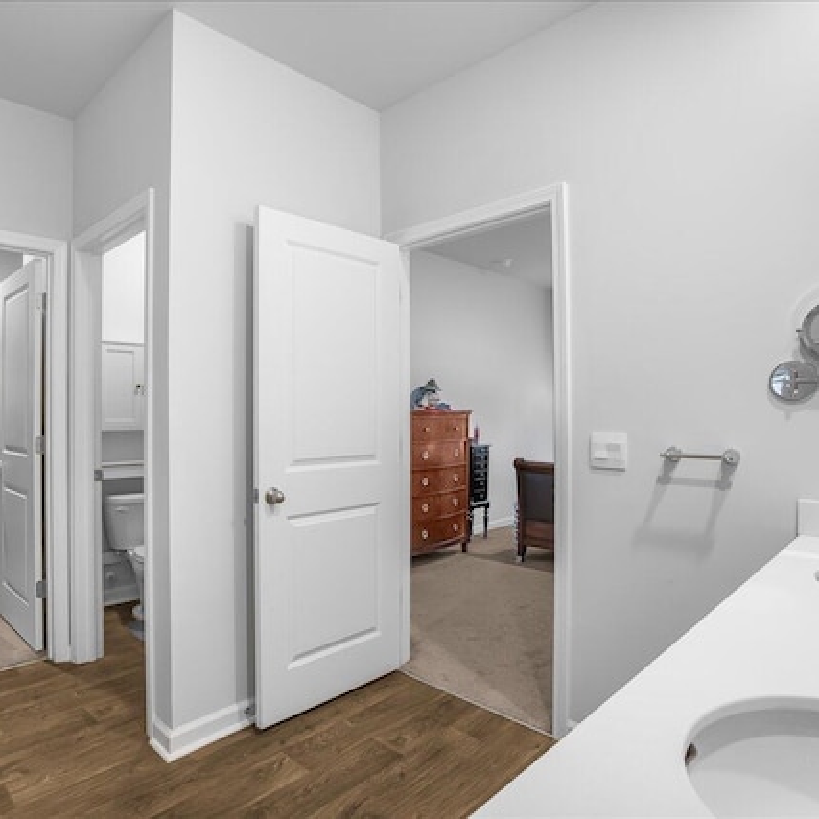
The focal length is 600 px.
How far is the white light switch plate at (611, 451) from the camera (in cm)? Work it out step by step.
Endpoints: (608, 431), (608, 470)
Real size ≈ 13.8 cm
Size in the image = 470 - 431 = 39 px
Depth = focal length · real size / size in the image = 600 · 13.8 / 39 = 212.3 cm
